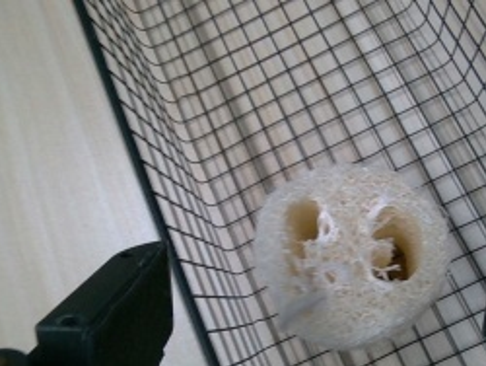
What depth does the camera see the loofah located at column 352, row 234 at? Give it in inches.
Around 5.2 inches.

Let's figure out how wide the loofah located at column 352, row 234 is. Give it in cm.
Something like 5.8 centimetres.

